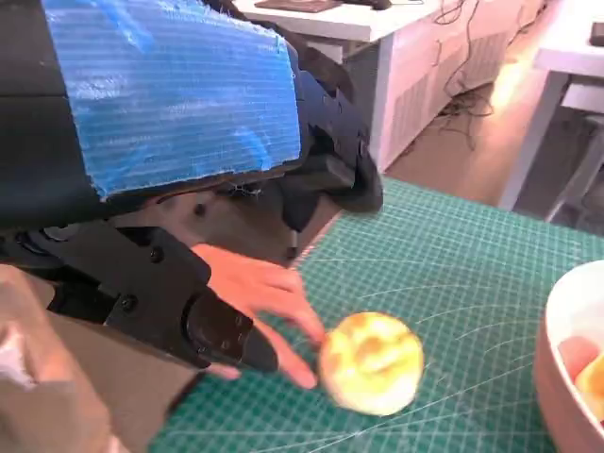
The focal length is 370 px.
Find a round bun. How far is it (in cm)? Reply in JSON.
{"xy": [370, 356], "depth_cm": 26.8}
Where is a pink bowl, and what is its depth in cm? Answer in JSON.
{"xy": [576, 302], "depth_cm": 26.9}
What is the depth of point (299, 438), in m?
0.264
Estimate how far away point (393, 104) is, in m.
1.631
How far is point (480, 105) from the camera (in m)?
2.480
